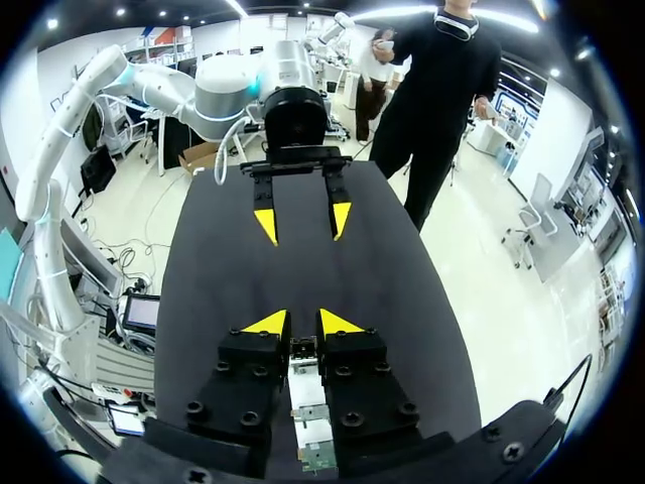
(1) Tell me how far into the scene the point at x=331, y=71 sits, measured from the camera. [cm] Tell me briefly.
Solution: From the lens, the point at x=331, y=71 is about 401.2 cm away.
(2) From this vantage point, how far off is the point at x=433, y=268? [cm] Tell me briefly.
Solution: Relative to the camera, the point at x=433, y=268 sits at a depth of 47.4 cm.
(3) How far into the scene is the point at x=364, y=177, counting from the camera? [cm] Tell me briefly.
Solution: Along the camera's viewing axis, the point at x=364, y=177 is 68.7 cm out.
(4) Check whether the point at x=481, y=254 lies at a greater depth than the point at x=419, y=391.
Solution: yes
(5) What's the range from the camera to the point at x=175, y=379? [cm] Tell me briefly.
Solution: The estimated depth of the point at x=175, y=379 from the camera is 28.5 cm.
